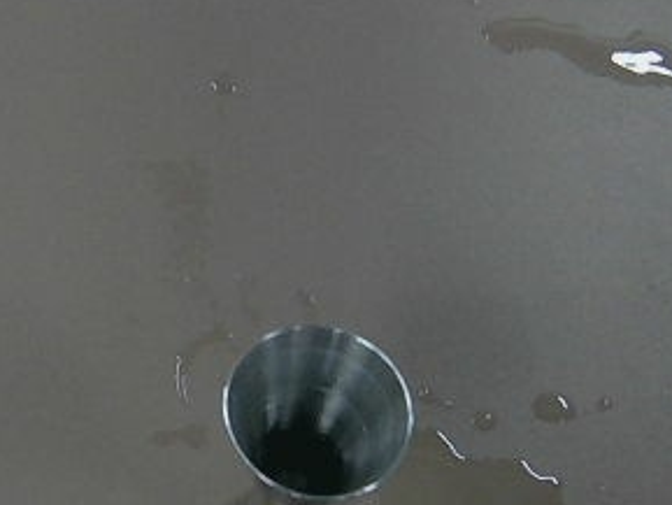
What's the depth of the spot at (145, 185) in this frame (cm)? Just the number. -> 43.5
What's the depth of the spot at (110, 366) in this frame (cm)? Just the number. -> 39.0
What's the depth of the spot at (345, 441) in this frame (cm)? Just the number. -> 29.7
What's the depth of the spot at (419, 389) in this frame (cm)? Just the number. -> 40.5
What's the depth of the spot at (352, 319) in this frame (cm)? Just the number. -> 41.6
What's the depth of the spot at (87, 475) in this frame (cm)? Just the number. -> 36.6
